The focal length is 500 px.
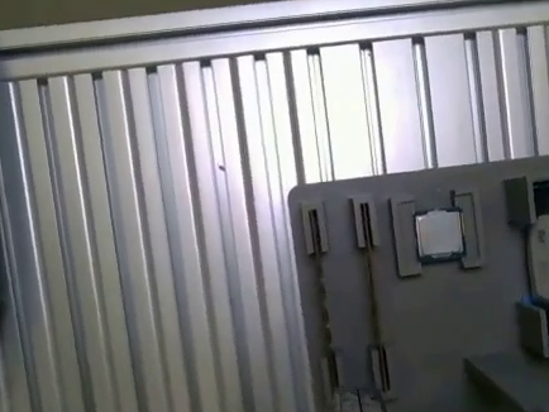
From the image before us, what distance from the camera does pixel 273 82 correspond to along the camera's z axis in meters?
0.377

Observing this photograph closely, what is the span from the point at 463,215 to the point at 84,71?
0.296 meters

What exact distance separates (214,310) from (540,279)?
238mm

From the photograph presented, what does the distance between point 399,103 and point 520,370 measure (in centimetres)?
20.8

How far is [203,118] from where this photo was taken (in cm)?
38.0

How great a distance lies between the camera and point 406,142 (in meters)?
0.370

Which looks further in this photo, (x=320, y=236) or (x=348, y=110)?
(x=348, y=110)

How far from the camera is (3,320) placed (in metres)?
0.382

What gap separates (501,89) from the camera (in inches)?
14.48

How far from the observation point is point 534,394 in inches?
10.27

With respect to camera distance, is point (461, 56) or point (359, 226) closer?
point (359, 226)

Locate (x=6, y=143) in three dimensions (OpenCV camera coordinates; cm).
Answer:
(-19.4, -4.5, 38.7)

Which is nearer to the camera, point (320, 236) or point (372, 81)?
point (320, 236)

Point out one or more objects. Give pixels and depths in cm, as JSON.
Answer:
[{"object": "ribbed metal table", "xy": [167, 255], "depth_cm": 37.7}, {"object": "grey holder", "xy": [445, 320], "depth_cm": 35.7}, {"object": "ram", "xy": [368, 306], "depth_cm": 35.9}, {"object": "processor chip", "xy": [435, 234], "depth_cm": 34.9}]

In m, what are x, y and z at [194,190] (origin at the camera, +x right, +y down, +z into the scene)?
(-0.059, -0.011, 0.379)

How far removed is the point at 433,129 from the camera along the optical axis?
14.53 inches

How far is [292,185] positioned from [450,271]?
0.437 feet

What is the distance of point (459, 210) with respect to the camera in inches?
13.77
